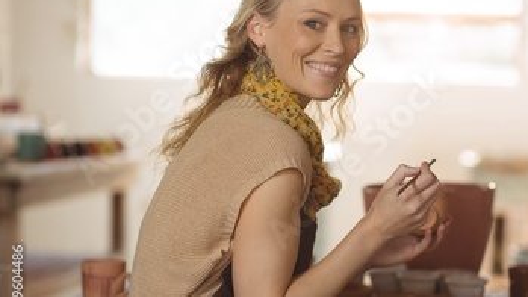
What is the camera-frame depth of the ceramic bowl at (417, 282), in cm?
244.1
